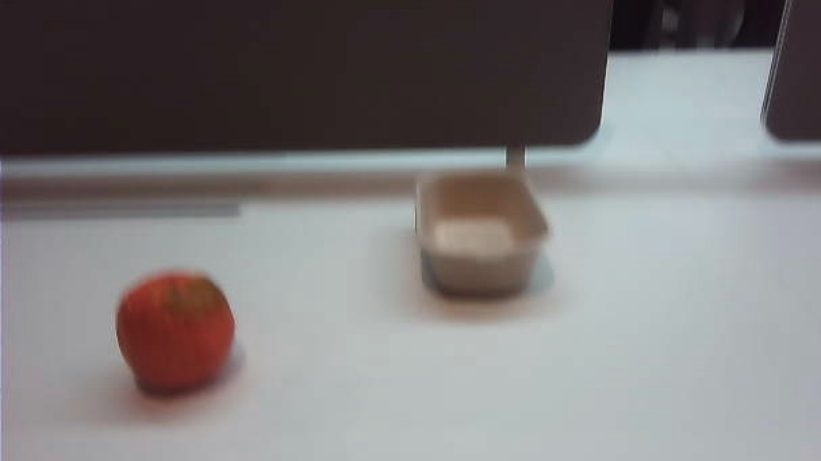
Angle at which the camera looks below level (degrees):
25
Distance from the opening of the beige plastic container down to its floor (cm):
5
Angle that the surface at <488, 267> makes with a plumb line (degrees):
15
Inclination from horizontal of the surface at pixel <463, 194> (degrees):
72
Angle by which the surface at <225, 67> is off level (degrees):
86
